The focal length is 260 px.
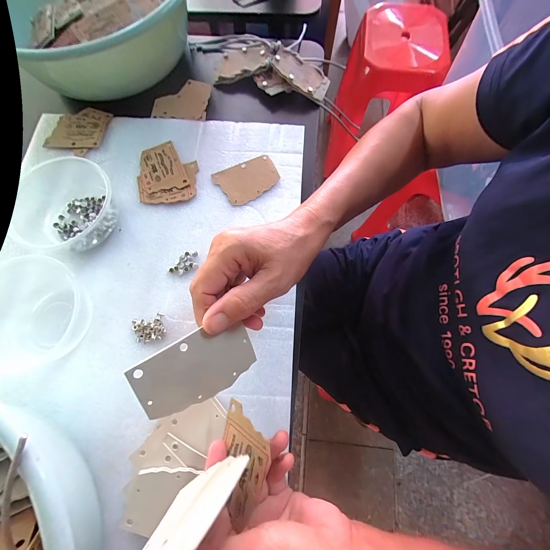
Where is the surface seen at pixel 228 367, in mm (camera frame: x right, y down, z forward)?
(-36, 72, 203)

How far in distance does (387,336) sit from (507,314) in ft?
0.557

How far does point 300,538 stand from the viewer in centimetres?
16.3

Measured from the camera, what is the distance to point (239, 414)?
20.8 cm

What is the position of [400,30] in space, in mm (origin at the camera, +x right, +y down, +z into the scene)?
(413, -802, 852)

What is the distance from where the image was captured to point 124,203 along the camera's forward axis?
0.323 m

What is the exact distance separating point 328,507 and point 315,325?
27.0cm

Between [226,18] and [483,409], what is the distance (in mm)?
687

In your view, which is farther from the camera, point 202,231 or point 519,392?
point 202,231

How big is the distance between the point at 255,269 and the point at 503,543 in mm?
1259

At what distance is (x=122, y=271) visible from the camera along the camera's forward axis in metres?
0.297

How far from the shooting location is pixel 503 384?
192mm

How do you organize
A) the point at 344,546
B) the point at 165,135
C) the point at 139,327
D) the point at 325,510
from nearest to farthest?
the point at 344,546, the point at 325,510, the point at 139,327, the point at 165,135

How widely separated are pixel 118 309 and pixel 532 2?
0.924 metres

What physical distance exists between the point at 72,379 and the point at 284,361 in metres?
0.215

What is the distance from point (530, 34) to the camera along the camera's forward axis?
0.202 meters

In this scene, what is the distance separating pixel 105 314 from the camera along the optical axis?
11.15 inches

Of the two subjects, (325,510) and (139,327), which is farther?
(139,327)

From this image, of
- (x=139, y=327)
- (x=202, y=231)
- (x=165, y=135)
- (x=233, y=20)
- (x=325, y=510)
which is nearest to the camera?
(x=325, y=510)

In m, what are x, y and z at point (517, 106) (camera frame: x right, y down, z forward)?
(0.189, -0.131, 0.202)

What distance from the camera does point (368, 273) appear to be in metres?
0.441

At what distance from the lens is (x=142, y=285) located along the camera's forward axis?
0.292 metres
